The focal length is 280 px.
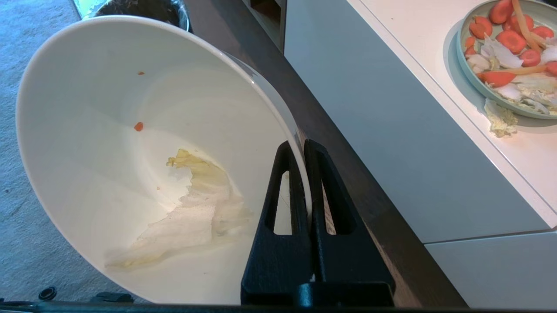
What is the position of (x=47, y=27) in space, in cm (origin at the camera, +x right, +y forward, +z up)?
(-74.6, 90.0, 42.5)

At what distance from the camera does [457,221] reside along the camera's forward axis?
17.84 inches

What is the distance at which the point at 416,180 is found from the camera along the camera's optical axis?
0.499 m

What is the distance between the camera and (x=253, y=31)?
91.1 cm

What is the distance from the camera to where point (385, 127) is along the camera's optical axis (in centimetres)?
50.4

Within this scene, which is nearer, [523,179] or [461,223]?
[523,179]

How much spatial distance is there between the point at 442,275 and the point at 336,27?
62.1 cm

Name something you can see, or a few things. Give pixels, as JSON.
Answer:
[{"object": "pale leaf scrap", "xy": [191, 217]}, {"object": "bowl", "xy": [130, 143]}]

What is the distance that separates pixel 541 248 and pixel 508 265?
7.8 cm

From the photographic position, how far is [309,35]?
578mm

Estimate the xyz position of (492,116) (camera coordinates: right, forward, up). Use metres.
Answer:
(0.274, 0.357, 0.055)

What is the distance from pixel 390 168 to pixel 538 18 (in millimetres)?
309

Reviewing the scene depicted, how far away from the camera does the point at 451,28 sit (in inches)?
16.21

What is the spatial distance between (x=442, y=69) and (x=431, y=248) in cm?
36.9

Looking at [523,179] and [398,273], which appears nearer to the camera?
[523,179]

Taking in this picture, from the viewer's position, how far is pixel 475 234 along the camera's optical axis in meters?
0.430

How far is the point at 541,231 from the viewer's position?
33.1 cm
